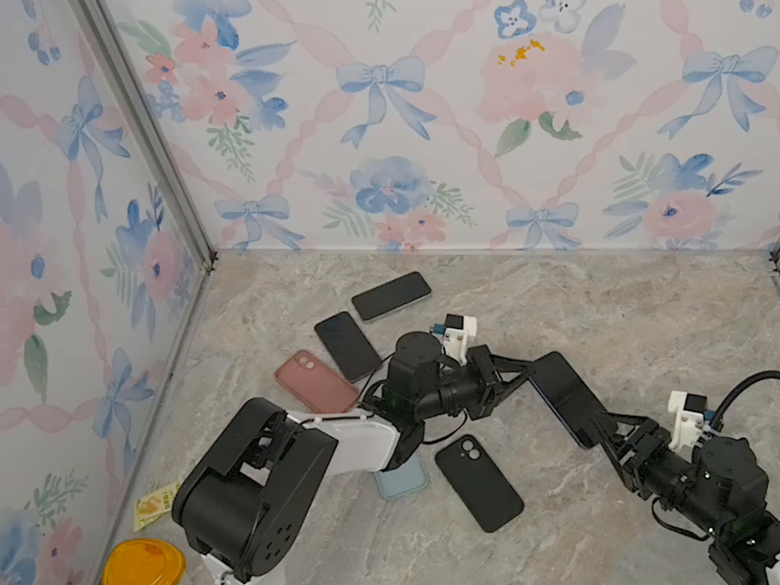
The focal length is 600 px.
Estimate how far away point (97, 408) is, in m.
0.907
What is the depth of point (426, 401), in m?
0.772
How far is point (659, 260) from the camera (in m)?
1.241
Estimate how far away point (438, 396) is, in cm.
78.7
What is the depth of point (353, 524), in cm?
89.3
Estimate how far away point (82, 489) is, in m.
0.870
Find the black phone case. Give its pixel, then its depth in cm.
(474, 476), 93.6 cm
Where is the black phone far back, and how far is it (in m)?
(379, 301), 1.150 m
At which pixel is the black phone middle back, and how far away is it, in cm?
(353, 353), 108.6 cm
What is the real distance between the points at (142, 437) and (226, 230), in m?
0.434
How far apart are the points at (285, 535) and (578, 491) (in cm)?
54.9
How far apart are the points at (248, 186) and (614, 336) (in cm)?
74.0
